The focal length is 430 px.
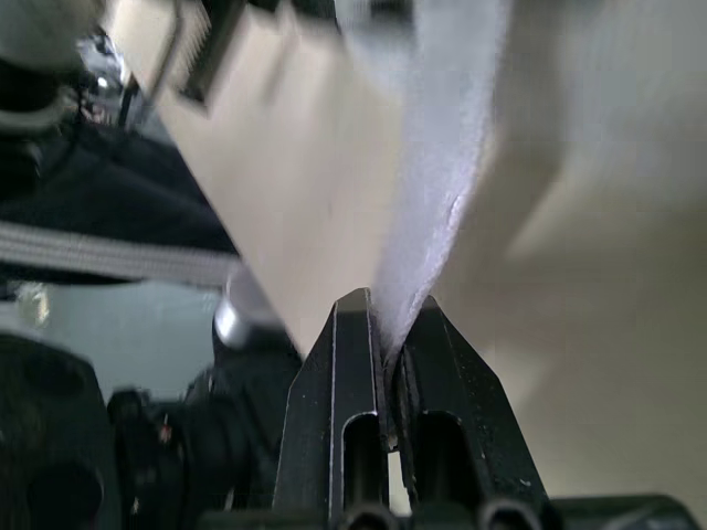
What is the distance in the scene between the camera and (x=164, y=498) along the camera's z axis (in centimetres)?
21.4

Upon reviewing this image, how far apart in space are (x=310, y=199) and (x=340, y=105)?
38mm

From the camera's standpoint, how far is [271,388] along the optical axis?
308 mm

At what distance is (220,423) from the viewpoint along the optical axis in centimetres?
26.6

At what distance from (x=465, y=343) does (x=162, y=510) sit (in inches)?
8.24

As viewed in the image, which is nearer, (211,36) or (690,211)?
(690,211)

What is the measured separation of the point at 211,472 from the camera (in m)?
0.241

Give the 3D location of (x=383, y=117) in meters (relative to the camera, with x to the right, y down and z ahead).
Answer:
(0.010, -0.053, 0.148)

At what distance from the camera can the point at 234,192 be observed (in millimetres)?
215

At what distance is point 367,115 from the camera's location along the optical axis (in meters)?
0.154

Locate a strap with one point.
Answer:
(442, 166)

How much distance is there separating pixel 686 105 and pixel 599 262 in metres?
0.036

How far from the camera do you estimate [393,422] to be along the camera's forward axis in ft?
0.239

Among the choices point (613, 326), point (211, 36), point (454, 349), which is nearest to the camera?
point (454, 349)

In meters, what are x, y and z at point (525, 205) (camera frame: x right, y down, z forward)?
(0.044, -0.017, 0.110)

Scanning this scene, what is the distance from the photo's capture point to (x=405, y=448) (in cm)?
6.8

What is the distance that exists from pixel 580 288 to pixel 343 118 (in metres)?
0.106

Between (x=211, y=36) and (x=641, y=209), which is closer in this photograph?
(x=641, y=209)
